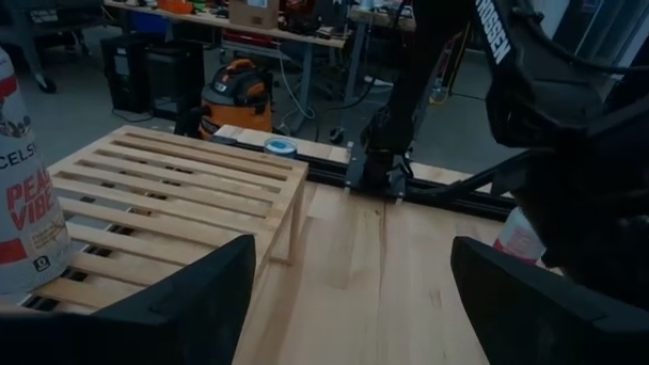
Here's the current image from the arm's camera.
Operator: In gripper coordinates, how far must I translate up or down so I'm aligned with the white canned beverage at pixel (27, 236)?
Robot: 4.2 centimetres down
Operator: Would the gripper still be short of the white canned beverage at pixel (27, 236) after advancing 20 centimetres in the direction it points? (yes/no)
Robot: no
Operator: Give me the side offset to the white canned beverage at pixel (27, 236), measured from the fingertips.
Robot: 20.0 centimetres left
